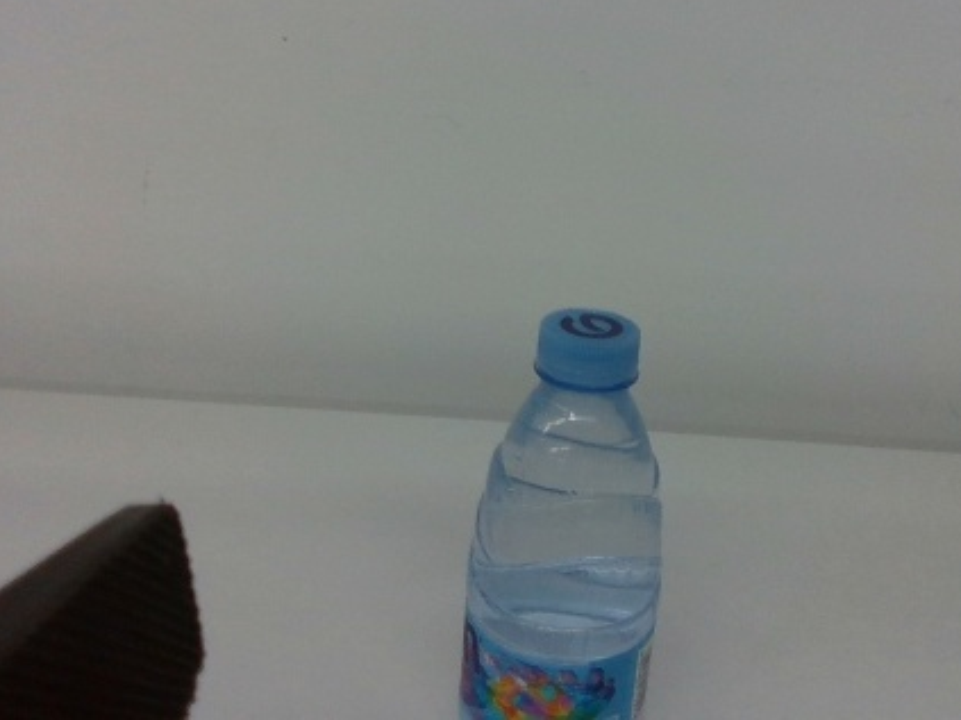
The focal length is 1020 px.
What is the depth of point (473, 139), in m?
0.612
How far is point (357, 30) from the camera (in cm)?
58.8
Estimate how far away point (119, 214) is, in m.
0.625
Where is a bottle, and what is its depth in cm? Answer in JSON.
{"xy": [566, 530], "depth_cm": 34.9}
